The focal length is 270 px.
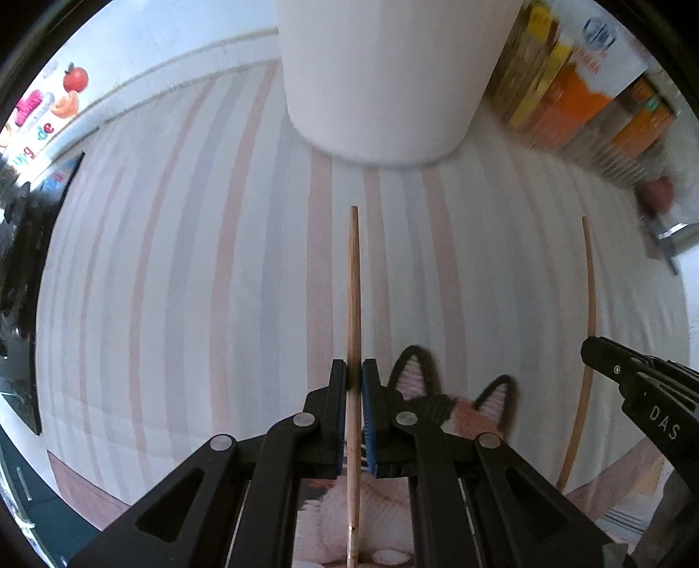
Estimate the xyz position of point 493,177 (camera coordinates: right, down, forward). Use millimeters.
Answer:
(132, -109, 205)

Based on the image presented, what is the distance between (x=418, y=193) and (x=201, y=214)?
0.580 ft

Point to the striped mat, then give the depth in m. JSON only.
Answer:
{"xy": [197, 262], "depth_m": 0.178}

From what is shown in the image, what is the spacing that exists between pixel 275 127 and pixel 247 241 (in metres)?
0.123

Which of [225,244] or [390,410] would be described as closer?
[390,410]

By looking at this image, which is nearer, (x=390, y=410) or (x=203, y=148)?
(x=390, y=410)

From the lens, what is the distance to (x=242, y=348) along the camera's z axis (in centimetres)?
17.0

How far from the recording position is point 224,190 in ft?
0.630

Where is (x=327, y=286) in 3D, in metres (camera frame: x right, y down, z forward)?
(-0.017, -0.006, 0.182)

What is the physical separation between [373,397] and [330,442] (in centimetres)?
2.4

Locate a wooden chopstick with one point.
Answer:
[353,284]

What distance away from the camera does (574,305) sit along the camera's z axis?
0.184 m

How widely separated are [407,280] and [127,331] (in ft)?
0.753

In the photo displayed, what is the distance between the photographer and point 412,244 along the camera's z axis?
0.616 ft

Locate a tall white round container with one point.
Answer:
(385, 79)

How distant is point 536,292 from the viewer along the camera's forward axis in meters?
0.185

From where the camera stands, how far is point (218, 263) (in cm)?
18.0

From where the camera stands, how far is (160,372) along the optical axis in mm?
160

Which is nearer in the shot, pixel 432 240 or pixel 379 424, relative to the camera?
pixel 379 424

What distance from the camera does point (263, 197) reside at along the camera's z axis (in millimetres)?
193
